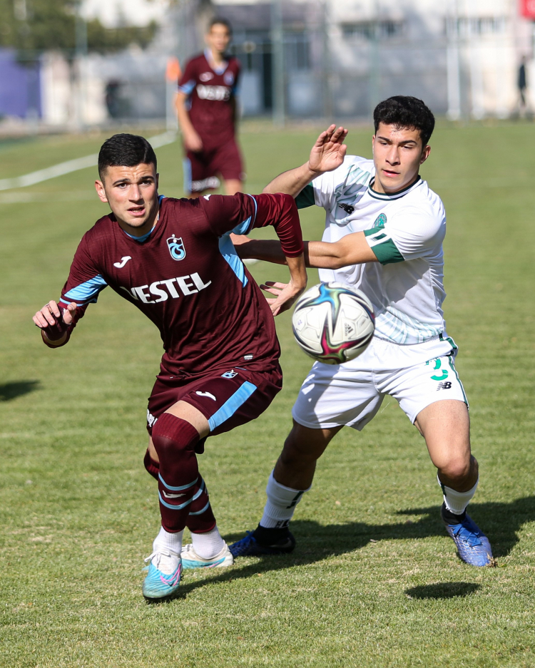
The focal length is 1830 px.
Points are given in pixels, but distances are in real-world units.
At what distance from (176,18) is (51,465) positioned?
62.1 meters

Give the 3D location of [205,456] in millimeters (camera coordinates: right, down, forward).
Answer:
(-406, 808, 12039)

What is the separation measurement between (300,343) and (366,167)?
1417 millimetres

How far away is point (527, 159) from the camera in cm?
4422

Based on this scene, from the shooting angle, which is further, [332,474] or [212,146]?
[212,146]

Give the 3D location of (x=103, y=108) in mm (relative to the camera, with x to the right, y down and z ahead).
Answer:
(-6833, -9438, 76312)

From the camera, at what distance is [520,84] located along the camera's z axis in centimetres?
7106

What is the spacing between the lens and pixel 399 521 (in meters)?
9.72

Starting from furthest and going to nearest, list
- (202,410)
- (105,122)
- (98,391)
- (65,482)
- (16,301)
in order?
(105,122) > (16,301) > (98,391) > (65,482) > (202,410)

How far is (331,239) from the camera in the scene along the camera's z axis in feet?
29.4

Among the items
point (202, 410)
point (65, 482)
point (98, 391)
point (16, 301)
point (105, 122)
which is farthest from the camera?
point (105, 122)

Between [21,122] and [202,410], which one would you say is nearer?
[202,410]

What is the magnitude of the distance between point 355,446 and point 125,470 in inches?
65.7

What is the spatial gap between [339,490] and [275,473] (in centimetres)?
161

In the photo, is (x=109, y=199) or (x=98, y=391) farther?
(x=98, y=391)

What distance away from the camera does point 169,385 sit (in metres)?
8.41

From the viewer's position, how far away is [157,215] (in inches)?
313

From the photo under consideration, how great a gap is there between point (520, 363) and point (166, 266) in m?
8.02

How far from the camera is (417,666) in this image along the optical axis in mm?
6637

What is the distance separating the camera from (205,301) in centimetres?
812

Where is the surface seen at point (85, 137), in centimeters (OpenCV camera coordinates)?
(-682, -737, 6844)

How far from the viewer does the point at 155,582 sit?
774cm

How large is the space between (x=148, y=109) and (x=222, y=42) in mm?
52551
